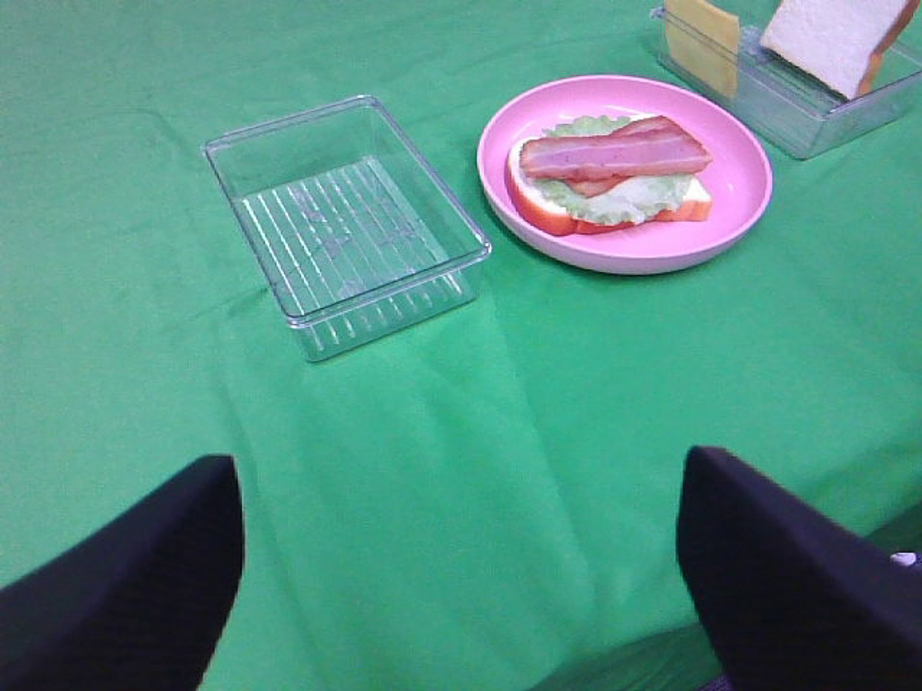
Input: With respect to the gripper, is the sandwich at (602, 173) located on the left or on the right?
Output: For the sandwich at (602, 173), it's right.
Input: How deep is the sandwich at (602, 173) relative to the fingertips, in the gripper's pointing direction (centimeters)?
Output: About 40.4 cm along the axis.
